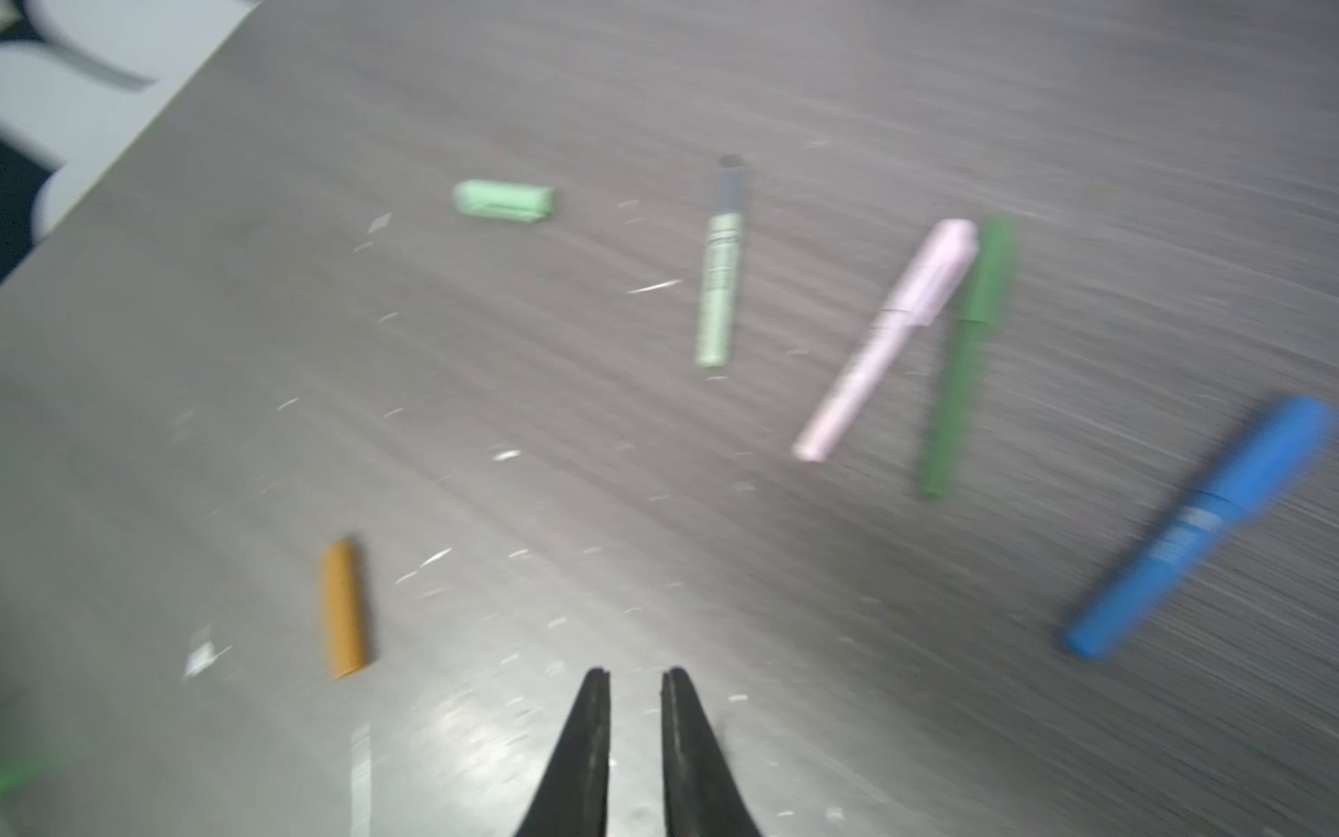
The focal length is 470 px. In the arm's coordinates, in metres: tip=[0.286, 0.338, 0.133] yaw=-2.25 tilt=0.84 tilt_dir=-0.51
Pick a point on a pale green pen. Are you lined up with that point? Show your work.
Pale green pen: at (727, 222)
Spot straight below the gripper: (683, 645)
Offset right in the picture ≈ 0.033 m
Offset up in the picture ≈ 0.198 m
Picture right, in the arm's axes = (cos(yaw), sin(yaw)) = (cos(-2.25), sin(-2.25)) = (-0.628, -0.778)
Picture up, in the arm's axes = (-sin(yaw), cos(yaw)) = (0.778, -0.628)
Move = offset right × picture right + offset up × picture up = 0.033 × (-0.628, -0.778) + 0.198 × (0.778, -0.628) = (0.133, -0.150) m
New position = tip + move = (0.286, 0.338) + (0.133, -0.150) = (0.419, 0.188) m
Length of the move = √(0.133² + (-0.150)²) = 0.200 m
Lined up (within 0.02 m)? 0.200 ≥ 0.02, so no
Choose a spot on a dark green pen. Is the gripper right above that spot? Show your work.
Dark green pen: at (987, 283)
Spot straight below the gripper: (683, 645)
Offset right in the picture ≈ 0.152 m
Offset up in the picture ≈ 0.150 m
Picture right, in the arm's axes = (cos(yaw), sin(yaw)) = (cos(-2.25), sin(-2.25)) = (-0.628, -0.778)
Picture up, in the arm's axes = (-sin(yaw), cos(yaw)) = (0.778, -0.628)
Move = offset right × picture right + offset up × picture up = 0.152 × (-0.628, -0.778) + 0.150 × (0.778, -0.628) = (0.021, -0.212) m
New position = tip + move = (0.286, 0.338) + (0.021, -0.212) = (0.307, 0.126) m
Length of the move = √(0.021² + (-0.212)²) = 0.213 m
Lined up (within 0.02 m)? 0.213 ≥ 0.02, so no
